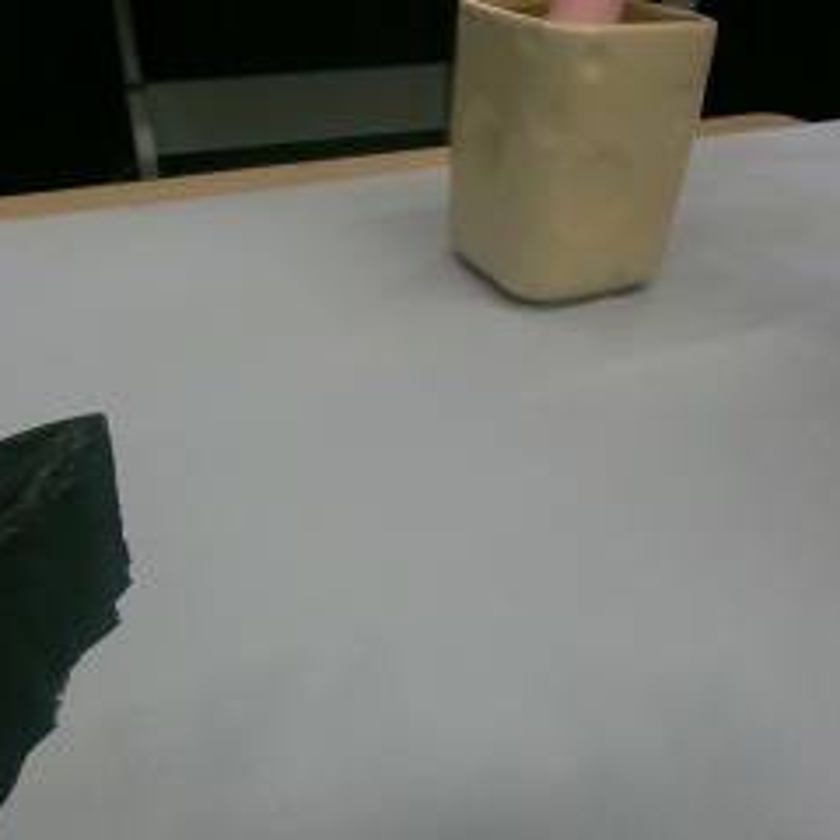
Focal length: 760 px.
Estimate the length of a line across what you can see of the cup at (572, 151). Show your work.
Real size ≈ 9.7 cm
Edges: (452, 144), (686, 158)
Size in pixels = √((686 − 452)² + (158 − 144)²) = 234 px
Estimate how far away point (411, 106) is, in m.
1.84
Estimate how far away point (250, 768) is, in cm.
15.9
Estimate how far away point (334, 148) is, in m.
1.83
